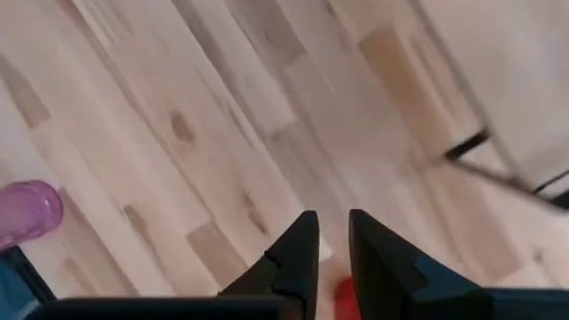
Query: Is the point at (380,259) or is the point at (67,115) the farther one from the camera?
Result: point at (67,115)
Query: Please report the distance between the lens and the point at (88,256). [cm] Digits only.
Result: 40.6
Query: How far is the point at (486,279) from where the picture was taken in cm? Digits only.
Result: 34.9
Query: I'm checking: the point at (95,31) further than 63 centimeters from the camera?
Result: Nope.
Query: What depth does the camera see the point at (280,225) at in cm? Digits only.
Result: 37.0
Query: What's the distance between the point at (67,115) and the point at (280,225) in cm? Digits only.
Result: 26.3
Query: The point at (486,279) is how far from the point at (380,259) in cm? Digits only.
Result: 35.5
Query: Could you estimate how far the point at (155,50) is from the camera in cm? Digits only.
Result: 36.2
